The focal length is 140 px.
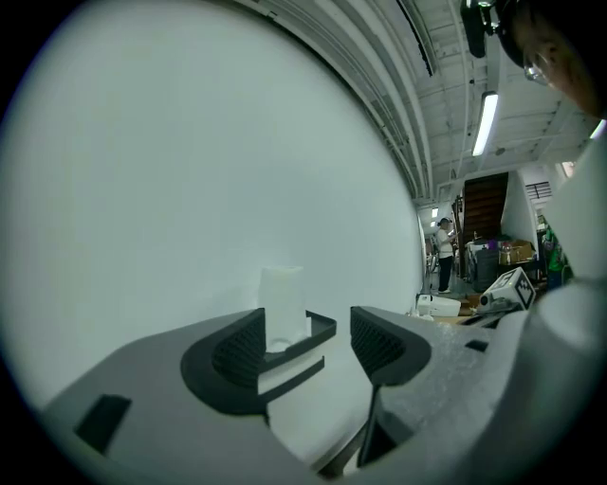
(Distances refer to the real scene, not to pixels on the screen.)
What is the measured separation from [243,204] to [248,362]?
0.213 metres

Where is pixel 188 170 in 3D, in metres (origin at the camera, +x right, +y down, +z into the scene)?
(-0.169, -0.101, 0.160)

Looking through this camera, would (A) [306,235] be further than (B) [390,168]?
No

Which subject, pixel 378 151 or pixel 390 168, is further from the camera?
pixel 390 168

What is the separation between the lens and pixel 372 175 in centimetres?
73.5

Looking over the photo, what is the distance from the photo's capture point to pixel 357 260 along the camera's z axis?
18.21 inches

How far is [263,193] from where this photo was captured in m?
0.246

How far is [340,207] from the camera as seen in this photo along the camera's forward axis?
427mm

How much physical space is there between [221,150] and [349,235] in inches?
15.68

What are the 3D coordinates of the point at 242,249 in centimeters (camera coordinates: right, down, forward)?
(-9.7, 1.4, 21.1)

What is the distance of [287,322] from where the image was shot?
0.157 meters

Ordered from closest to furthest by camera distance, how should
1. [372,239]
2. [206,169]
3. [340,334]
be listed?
[206,169], [340,334], [372,239]

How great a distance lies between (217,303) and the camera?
17.5 cm

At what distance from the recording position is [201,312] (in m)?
0.158

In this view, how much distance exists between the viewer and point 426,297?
1217 millimetres

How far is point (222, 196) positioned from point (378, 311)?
236 millimetres

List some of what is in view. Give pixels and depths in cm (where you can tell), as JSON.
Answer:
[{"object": "holder", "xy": [318, 326], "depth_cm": 20.8}, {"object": "roll", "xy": [282, 304]}]

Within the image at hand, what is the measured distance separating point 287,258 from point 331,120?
0.601 m
